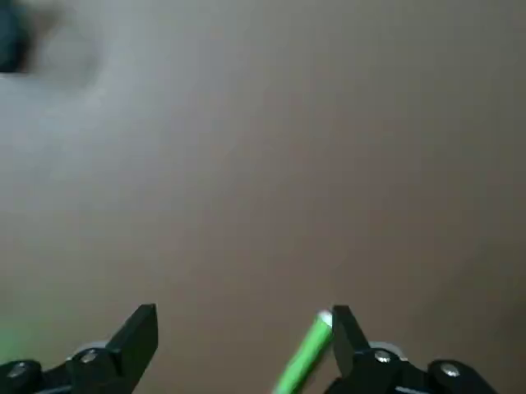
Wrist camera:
Which way should the end effector shift to line up with the green marker at (316, 341), left or right? Answer in a sentence.
Answer: The lateral correction needed for the green marker at (316, 341) is to the right.
how far do the fingers have to go forward to get to the green marker at (316, 341)
(Unit: centimeters) Answer in a sentence.
Answer: In the gripper's forward direction, the gap from the tips to the green marker at (316, 341) measures 14.7 centimeters.
Measure how far the green marker at (316, 341) sits above or below the gripper's centerline in the wrist view. (Unit: centimeters) Answer in a sentence.
Answer: In the end effector frame, the vertical misalignment between the approach axis and the green marker at (316, 341) is 10.4 centimeters down.
